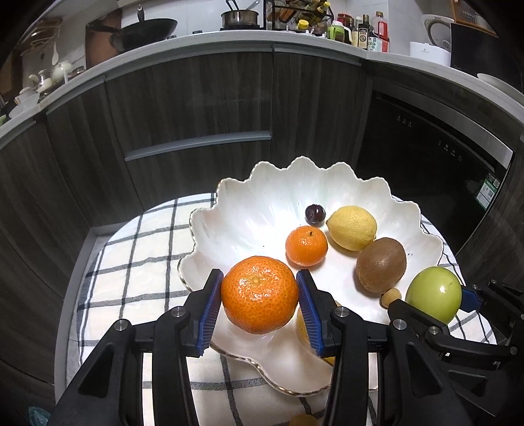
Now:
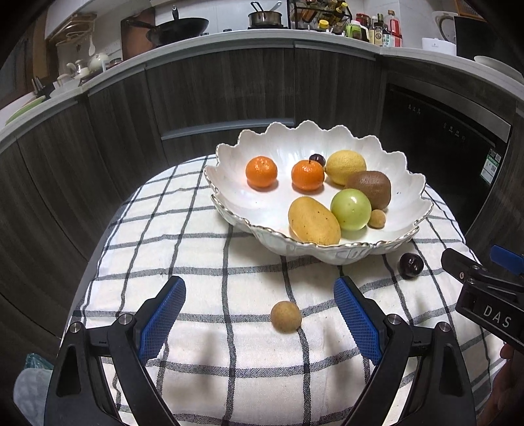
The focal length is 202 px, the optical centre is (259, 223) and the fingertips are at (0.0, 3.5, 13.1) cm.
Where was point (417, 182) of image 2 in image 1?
[432, 245]
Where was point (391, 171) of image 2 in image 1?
[402, 229]
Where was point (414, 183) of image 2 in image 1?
[429, 246]
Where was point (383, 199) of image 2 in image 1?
[398, 275]
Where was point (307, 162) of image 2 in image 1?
[307, 230]
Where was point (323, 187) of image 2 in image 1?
[324, 253]
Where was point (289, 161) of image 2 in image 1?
[280, 213]
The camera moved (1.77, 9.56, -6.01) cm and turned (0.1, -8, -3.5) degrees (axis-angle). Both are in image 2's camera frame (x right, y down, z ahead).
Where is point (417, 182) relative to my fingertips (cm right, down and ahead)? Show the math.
Match in image 1: (432, 245)
Lens distortion: too large to triangulate
Depth by eye ≈ 20.4 cm
Right of the camera ≈ 20.9 cm
Down from the camera ≈ -5.4 cm
Offset = (right, down, depth) - fingertips = (20.9, -5.4, 20.4) - (0.0, 3.5, 13.1) = (20.9, -8.9, 7.3) cm
Would the fingertips close on that exact spot? no
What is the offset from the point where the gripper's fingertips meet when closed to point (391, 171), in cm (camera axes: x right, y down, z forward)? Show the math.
Match in image 1: (402, 229)
Lens distortion: too large to triangulate
Depth by eye ≈ 25.6 cm
Right of the camera ≈ 20.2 cm
Down from the camera ≈ -7.9 cm
Offset = (right, down, depth) - fingertips = (20.2, -7.9, 25.6) - (0.0, 3.5, 13.1) = (20.2, -11.4, 12.5) cm
Would the fingertips close on that exact spot? no
